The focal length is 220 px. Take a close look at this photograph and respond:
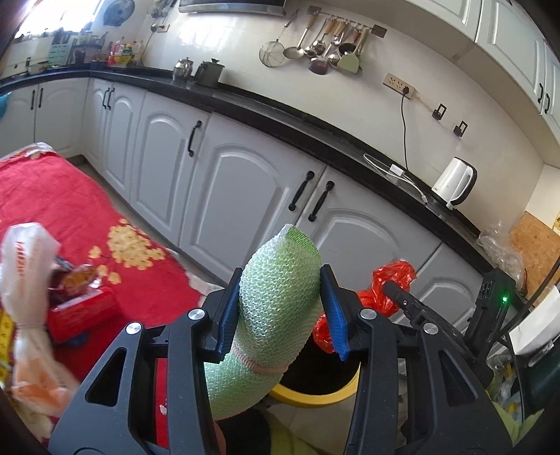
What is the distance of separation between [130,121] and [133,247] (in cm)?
85.8

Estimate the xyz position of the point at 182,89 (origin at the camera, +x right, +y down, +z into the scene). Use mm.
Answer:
(-321, -443, 563)

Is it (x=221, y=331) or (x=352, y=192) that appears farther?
(x=352, y=192)

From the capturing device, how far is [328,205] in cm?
56.7

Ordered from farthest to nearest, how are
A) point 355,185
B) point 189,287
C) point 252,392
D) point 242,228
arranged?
point 242,228
point 355,185
point 189,287
point 252,392

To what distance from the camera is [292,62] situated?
35.71 inches

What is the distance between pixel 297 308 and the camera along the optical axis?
3.85 inches

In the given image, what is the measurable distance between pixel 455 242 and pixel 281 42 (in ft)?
3.94

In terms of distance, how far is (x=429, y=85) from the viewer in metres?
0.70

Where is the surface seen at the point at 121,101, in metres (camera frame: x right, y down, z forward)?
(-0.774, -0.594, 0.711)

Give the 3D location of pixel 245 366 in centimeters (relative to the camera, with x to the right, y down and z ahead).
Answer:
(-1.8, 7.5, 9.3)

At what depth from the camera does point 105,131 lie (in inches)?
32.62

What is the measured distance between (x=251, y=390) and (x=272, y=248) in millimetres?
83

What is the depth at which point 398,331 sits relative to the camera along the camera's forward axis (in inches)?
2.67

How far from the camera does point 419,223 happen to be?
0.49 m

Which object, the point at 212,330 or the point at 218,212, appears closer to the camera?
the point at 212,330

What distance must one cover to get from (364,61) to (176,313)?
3.913ft

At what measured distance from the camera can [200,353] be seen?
6.1 centimetres

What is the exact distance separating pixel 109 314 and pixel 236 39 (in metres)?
1.43

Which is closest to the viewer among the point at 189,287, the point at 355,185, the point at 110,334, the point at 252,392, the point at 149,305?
the point at 252,392

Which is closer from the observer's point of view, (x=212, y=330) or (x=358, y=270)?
(x=212, y=330)

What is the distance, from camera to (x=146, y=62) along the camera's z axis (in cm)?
114.0

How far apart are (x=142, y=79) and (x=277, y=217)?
79.2cm
